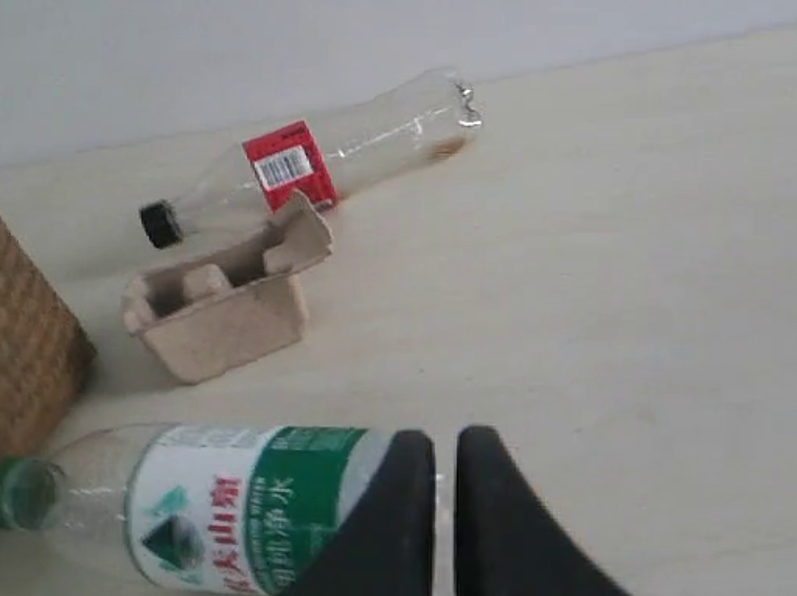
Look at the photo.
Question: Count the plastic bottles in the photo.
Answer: Two bottles

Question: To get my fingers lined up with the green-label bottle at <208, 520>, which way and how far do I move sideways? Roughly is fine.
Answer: Left 8 cm

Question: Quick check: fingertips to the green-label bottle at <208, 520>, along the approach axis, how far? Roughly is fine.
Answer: 13 cm

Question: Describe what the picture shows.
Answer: Two clear plastic bottles, one with a red label and one with a green and white label, lie on a pale surface with a small cardboard carton between them, a brown woven object at the left edge, and dark gripper fingers at the bottom.

